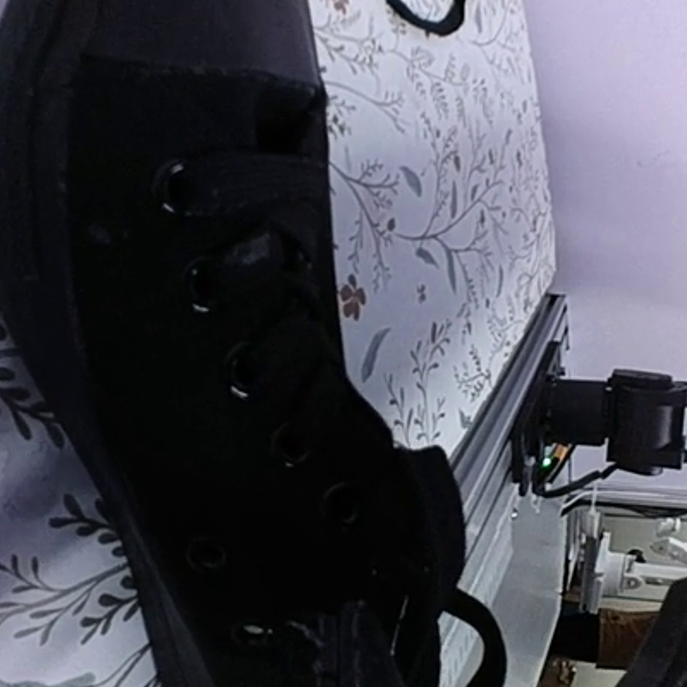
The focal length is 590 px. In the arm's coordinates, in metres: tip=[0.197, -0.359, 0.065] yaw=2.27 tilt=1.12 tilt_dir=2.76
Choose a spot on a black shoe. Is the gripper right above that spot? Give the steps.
Black shoe: at (153, 189)
Spot straight below the gripper: (249, 606)
Offset right in the image ≈ -0.021 m
Offset up in the image ≈ 0.075 m
Image right, in the arm's axes = (cos(yaw), sin(yaw)) = (cos(2.27), sin(2.27)) = (-0.644, 0.765)
Image up, in the arm's axes = (-sin(yaw), cos(yaw)) = (-0.765, -0.644)
Move = offset right * image right + offset up * image up = -0.021 * (-0.644, 0.765) + 0.075 * (-0.765, -0.644) = (-0.044, -0.064) m
Goal = tip + move = (0.197, -0.359) + (-0.044, -0.064) = (0.153, -0.423) m
Distance to move = sqrt((-0.044)^2 + (-0.064)^2) = 0.078 m
Lined up (within 0.02 m)? 0.078 >= 0.02, so no
